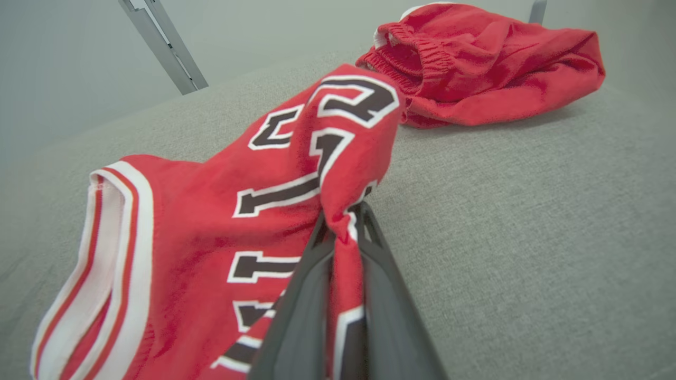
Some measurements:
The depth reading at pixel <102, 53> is 575 mm.
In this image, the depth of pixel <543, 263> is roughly 127 mm.
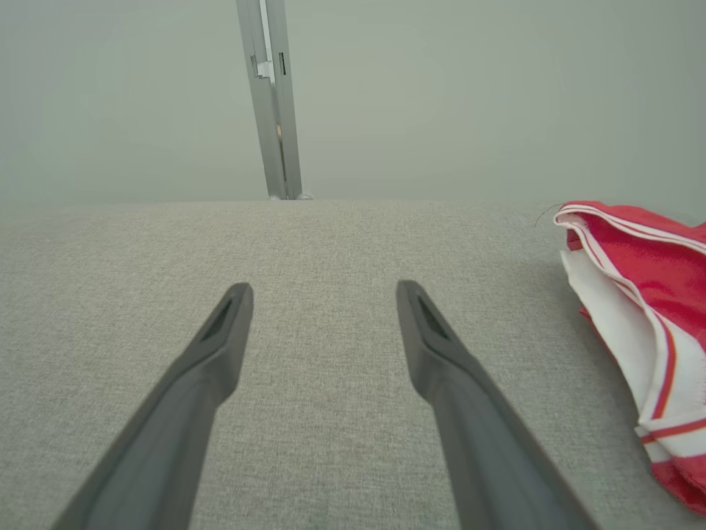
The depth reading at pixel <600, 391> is 215 mm.
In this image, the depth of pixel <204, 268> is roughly 306 mm.
